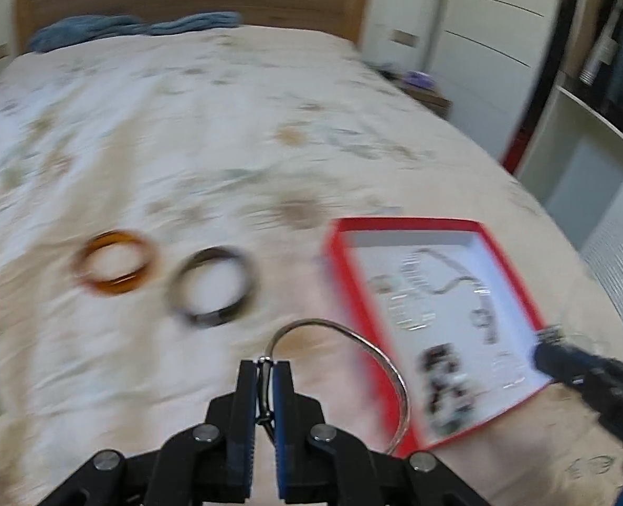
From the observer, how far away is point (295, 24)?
137.5 centimetres

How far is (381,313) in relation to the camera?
10.84 inches

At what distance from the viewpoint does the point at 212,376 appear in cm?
20.7

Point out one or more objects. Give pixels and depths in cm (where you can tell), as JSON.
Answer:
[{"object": "thin silver bangle", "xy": [380, 352]}, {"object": "red tray", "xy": [507, 270], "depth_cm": 31.9}]

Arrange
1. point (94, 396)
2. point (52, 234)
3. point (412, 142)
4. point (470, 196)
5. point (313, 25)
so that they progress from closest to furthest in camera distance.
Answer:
point (94, 396)
point (52, 234)
point (470, 196)
point (412, 142)
point (313, 25)

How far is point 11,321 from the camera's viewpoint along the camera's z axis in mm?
173

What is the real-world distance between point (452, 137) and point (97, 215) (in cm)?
73.1

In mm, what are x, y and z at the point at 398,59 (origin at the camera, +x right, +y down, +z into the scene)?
(588, -1229, 1729)

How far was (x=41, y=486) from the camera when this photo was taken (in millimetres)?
113

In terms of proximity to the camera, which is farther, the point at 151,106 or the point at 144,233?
the point at 151,106

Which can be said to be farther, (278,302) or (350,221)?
(350,221)

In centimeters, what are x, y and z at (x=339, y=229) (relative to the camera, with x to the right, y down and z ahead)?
(2.5, -2.1, 28.7)

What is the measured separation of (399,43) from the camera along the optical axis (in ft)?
5.421

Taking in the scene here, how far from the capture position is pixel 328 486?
0.062m

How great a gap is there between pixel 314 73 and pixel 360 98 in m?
0.236

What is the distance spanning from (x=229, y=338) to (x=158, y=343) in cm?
5.6

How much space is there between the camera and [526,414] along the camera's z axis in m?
0.231
